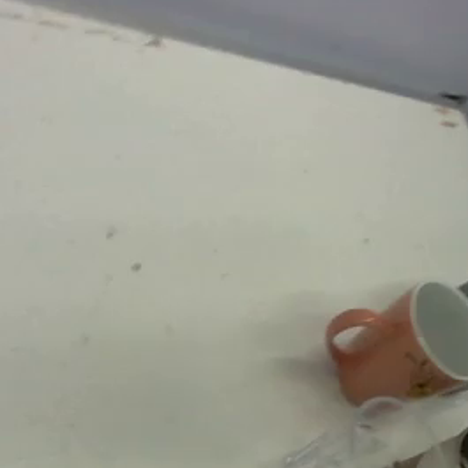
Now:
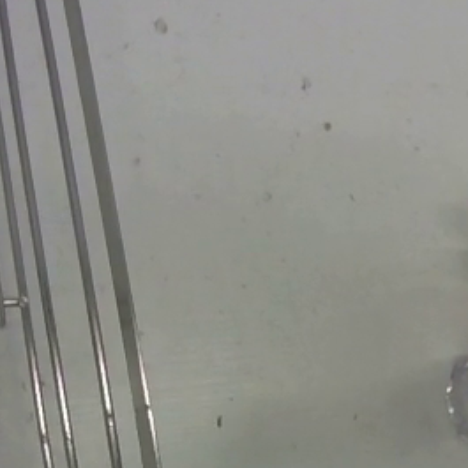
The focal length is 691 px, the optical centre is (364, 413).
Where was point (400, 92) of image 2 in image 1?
[202, 228]
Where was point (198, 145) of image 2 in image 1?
[10, 302]
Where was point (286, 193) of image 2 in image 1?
[103, 333]
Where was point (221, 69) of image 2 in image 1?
[26, 230]
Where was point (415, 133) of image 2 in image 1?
[221, 261]
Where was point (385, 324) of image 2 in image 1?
[215, 437]
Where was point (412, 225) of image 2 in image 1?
[229, 343]
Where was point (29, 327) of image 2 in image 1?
out of view
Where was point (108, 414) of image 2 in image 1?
out of view
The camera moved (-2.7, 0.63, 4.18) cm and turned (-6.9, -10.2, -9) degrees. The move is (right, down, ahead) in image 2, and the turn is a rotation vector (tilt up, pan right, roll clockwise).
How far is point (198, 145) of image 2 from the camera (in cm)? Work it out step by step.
Match in image 1: (10, 302)
Lens distortion: small
Corrected for the turn = (10, 302) rotated by (6.9, 10.2, 9) degrees = (172, 182)
Parallax in y = 182 - 145 = 37 px
Pixels from centre = 182 - 413 = -231 px
Depth = (focal length * move down - pixels from centre * move ahead) / parallax = (691 * 0.63 - (-231) * 4.18) / 37 = (435.33 - (-965.58)) / 37 = 1400.91 / 37 = 37.9 cm
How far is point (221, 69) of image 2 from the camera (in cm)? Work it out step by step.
Match in image 1: (26, 230)
Lens distortion: small
Corrected for the turn = (26, 230) rotated by (6.9, 10.2, 9) degrees = (194, 112)
Parallax in y = 112 - 69 = 43 px
Pixels from centre = 112 - 413 = -301 px
Depth = (focal length * move down - pixels from centre * move ahead) / parallax = (691 * 0.63 - (-301) * 4.18) / 43 = (435.33 - (-1258.18)) / 43 = 1693.51 / 43 = 39.4 cm
